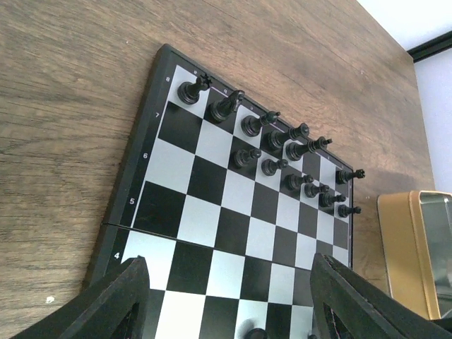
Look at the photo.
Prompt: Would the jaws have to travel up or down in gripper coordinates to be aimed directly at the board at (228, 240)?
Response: In the gripper's own frame, the vertical direction toward the board at (228, 240) is down.

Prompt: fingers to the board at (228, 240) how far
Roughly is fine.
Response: The distance from the fingertips to the board at (228, 240) is 12 cm.

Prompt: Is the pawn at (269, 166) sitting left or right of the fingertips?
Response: To grasp the pawn at (269, 166), the jaws have to slide right.

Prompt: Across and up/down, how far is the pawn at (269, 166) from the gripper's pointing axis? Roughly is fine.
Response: To center the pawn at (269, 166) on the tool axis, the gripper moves 4 cm right and 3 cm down.

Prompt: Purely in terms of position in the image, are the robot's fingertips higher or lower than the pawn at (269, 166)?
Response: The robot's fingertips are lower in the image.

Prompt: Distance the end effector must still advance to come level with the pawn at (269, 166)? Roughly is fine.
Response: Moving straight along its axis, the tool tip reaches the level of the pawn at (269, 166) after 16 cm.

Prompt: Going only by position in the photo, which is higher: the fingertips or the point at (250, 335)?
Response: The fingertips are higher in the photo.

